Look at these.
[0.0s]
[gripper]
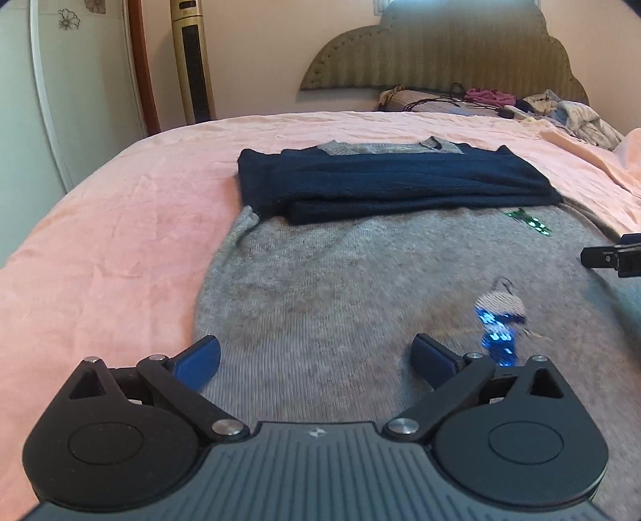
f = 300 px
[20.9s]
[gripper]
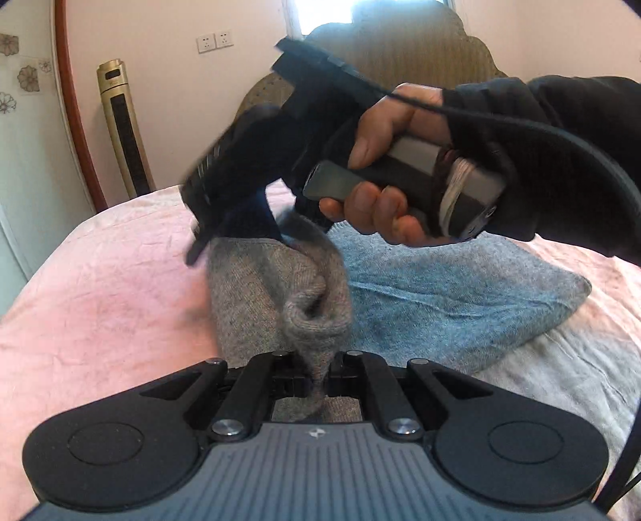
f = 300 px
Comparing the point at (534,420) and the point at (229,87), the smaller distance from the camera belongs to the point at (534,420).
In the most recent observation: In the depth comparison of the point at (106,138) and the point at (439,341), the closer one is the point at (439,341).
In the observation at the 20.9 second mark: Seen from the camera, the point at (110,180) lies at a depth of 119.0 cm.
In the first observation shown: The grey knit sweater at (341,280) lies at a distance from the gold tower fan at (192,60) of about 118.1 cm.
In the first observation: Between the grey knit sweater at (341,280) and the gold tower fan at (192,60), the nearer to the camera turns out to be the grey knit sweater.
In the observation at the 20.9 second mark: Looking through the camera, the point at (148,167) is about 109.7 cm away.
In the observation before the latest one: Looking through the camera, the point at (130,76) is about 96.3 cm away.
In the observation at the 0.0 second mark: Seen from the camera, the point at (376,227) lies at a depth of 22.8 cm.
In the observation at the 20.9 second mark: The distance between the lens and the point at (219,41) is 105.5 cm.
